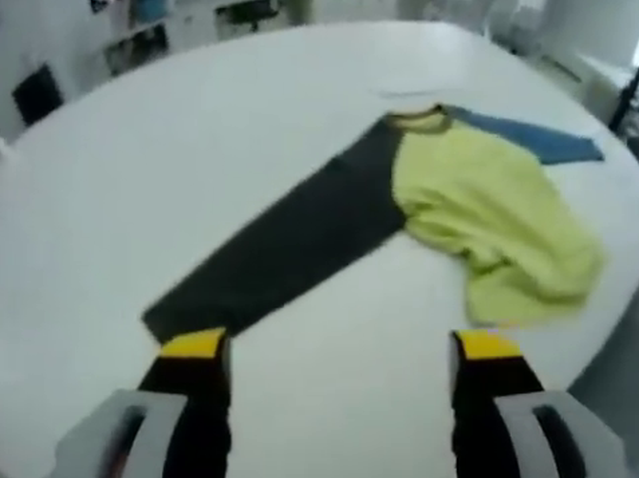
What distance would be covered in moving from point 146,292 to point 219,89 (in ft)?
1.550

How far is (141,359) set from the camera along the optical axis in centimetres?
24.4

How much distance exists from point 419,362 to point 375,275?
0.340ft

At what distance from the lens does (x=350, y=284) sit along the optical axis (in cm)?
29.3

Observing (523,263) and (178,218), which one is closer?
(523,263)

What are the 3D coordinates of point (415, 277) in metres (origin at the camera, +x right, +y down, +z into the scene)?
(0.103, 0.043, 0.294)

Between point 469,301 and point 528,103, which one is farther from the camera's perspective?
point 528,103

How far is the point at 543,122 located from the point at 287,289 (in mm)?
666

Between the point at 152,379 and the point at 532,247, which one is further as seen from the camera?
the point at 532,247

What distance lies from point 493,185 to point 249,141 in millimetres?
379

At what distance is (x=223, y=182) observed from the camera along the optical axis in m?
0.379

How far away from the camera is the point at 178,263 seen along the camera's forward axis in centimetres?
30.9

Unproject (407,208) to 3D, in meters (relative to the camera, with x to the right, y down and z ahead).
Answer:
(0.106, -0.036, 0.328)

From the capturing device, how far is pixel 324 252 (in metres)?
0.312

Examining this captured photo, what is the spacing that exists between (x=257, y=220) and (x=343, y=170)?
135mm

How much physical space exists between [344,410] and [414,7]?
3.222 metres

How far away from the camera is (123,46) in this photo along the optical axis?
1997mm

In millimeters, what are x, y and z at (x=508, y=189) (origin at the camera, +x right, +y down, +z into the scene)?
(277, -68, 348)

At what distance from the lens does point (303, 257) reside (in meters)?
0.309

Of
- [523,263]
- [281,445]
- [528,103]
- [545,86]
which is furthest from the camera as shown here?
[545,86]

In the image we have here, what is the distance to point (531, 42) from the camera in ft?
6.781

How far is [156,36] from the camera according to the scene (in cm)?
207.5

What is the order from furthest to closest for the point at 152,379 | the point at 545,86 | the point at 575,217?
the point at 545,86, the point at 575,217, the point at 152,379
